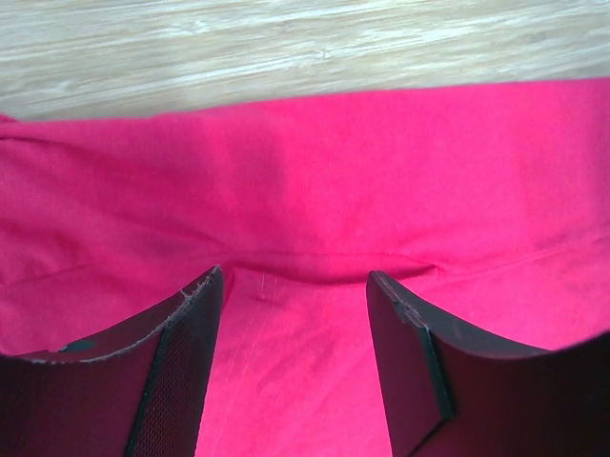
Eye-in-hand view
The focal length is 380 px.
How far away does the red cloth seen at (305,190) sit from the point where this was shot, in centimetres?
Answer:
About 19.0 cm.
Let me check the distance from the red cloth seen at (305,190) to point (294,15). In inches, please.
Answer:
Estimated: 3.5 in.
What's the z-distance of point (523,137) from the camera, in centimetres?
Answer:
Its depth is about 23.7 cm.
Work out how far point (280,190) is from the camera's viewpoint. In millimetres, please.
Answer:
185 mm from the camera.
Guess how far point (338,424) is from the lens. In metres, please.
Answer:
0.206 m from the camera.
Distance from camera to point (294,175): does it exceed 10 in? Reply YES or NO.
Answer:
NO
